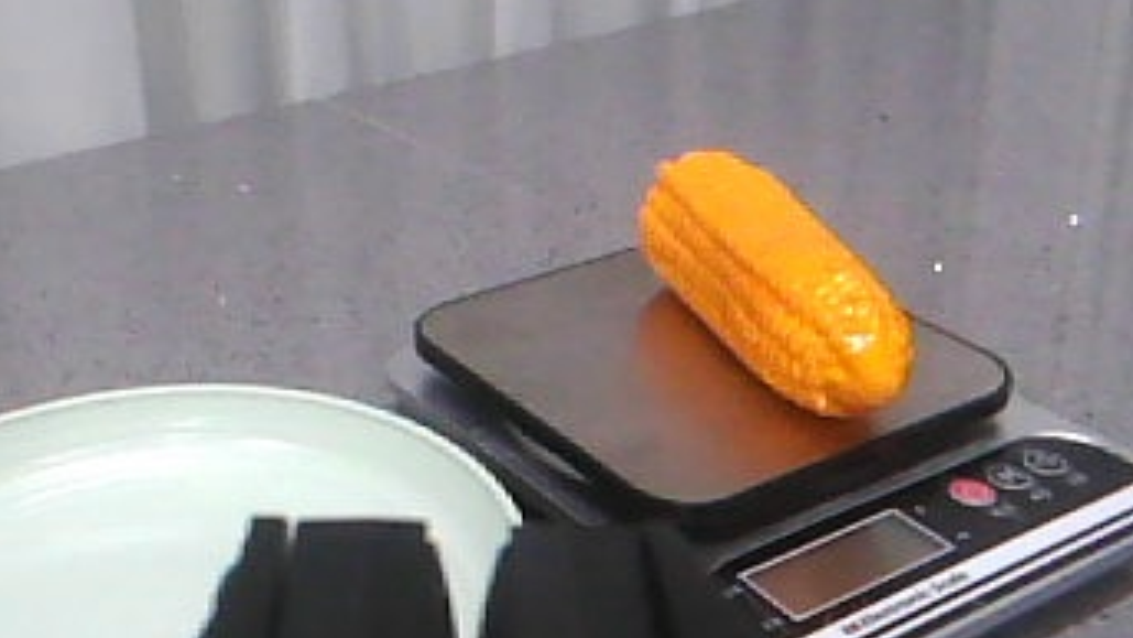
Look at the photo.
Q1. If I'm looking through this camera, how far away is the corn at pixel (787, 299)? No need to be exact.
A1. Approximately 46cm.

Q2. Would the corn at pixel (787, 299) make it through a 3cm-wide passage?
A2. no

